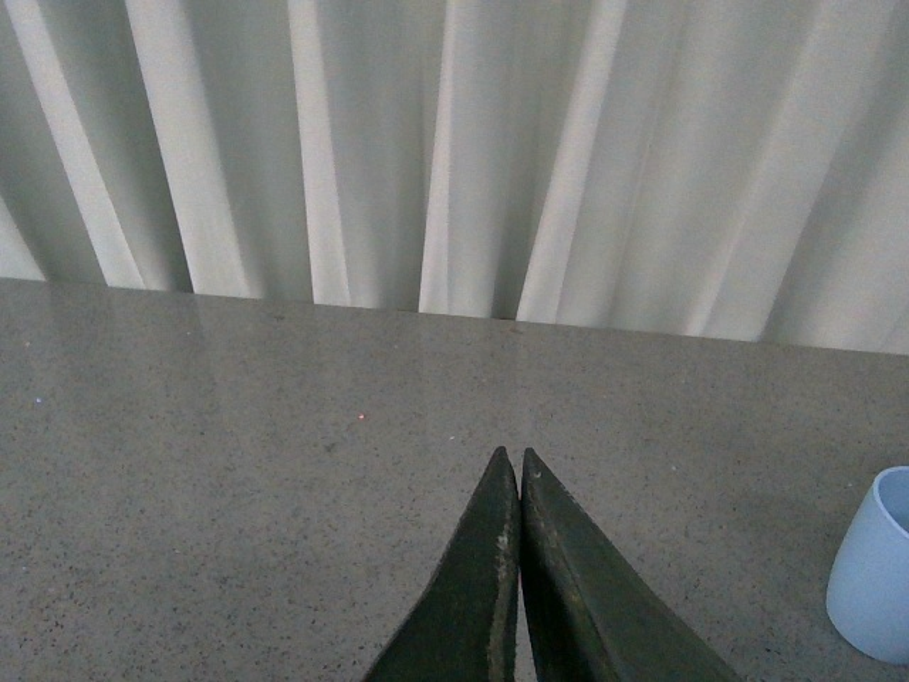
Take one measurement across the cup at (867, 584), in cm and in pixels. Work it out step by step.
True size ≈ 9.6 cm
Edges: (867, 493), (867, 654)
Apparent size = 654 - 493 = 161 px
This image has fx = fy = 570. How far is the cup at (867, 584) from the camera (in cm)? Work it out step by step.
Depth = focal length * true size / apparent size = 570 * 9.6 / 161 = 34.0 cm
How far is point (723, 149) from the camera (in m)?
0.55
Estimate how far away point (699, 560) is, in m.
0.40
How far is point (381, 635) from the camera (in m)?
0.34
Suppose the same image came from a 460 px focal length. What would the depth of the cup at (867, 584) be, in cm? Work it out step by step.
Depth = focal length * true size / apparent size = 460 * 9.6 / 161 = 27.4 cm
